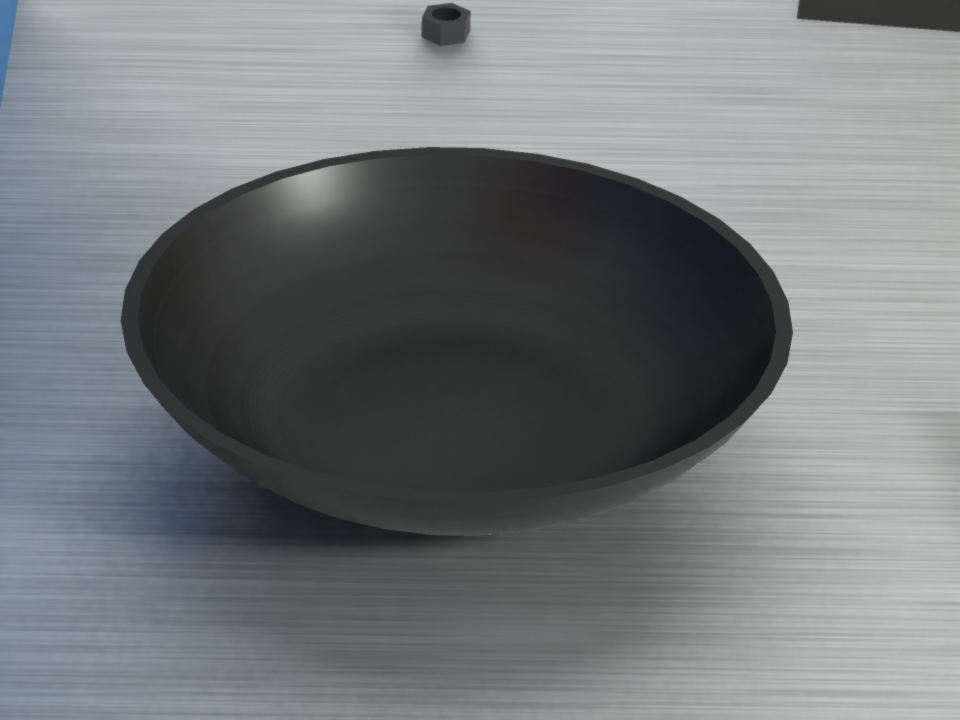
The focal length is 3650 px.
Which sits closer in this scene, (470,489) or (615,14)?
(470,489)

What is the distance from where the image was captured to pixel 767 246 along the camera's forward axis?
718 millimetres

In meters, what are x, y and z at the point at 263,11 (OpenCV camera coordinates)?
(-0.047, -0.076, 0.797)

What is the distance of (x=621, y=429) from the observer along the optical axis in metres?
0.66

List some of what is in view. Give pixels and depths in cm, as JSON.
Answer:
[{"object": "nut", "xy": [446, 24], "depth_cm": 78.3}]

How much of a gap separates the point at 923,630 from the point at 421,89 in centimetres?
20.6

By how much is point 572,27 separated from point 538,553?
0.20 meters

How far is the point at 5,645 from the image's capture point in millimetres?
603

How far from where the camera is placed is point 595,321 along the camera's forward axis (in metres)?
0.68

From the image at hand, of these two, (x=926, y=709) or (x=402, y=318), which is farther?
(x=402, y=318)

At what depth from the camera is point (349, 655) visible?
0.60 m

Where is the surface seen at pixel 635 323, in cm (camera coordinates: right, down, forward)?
(2.9, -0.7, 67.5)

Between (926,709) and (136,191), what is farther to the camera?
(136,191)

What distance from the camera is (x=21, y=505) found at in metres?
0.64

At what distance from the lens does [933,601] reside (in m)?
0.62

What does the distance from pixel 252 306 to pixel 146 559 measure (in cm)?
6.7

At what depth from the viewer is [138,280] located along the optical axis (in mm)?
651

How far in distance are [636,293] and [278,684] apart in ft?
0.40
